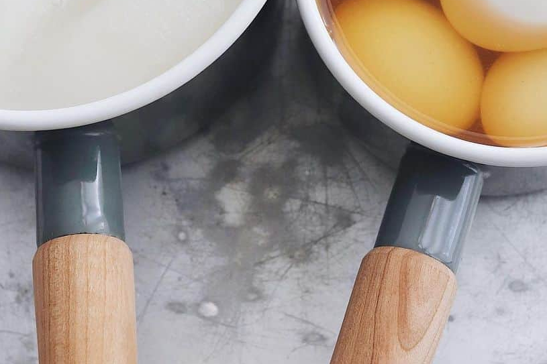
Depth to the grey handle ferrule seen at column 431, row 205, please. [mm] 414 millimeters from the camera.
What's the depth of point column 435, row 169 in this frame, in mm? Estimated at 417 millimeters.
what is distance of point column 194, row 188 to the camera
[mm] About 499 millimeters.
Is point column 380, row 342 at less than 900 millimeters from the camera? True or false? true
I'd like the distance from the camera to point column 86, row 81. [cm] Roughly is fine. Roughly 43 centimeters.
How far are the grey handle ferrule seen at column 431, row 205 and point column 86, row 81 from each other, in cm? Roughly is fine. Somewhere around 12 centimeters.
